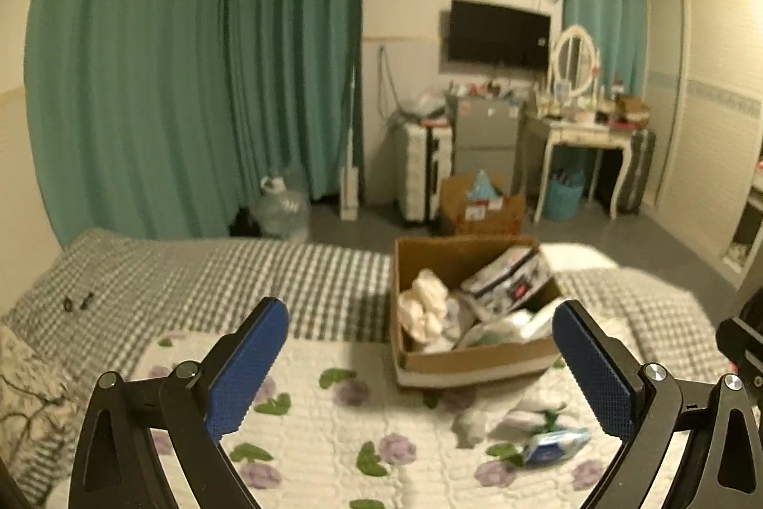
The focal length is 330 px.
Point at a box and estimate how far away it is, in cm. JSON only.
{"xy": [460, 215], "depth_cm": 164.8}
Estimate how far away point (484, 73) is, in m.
2.011
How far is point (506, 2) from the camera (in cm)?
180.7
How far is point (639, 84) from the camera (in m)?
2.082
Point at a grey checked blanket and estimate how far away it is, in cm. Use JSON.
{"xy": [150, 289], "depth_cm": 44.5}
